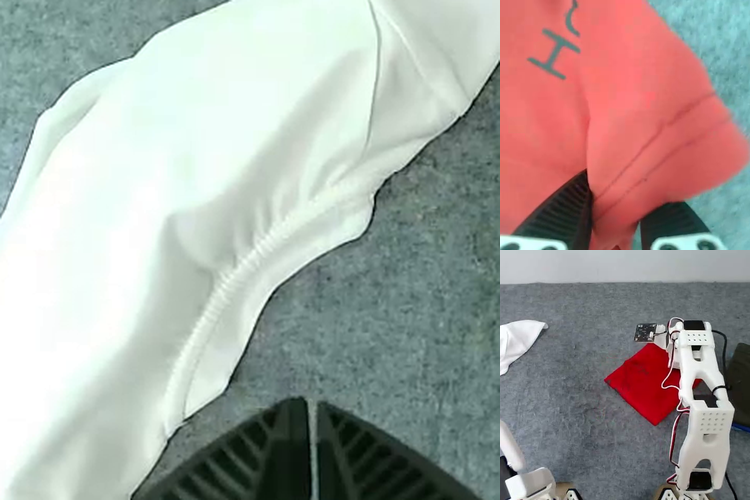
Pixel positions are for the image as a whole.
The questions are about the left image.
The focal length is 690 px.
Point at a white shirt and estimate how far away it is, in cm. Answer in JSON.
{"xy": [197, 211], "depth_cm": 26.8}
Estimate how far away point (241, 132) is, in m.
0.269
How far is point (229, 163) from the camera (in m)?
0.269
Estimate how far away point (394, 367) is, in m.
0.300
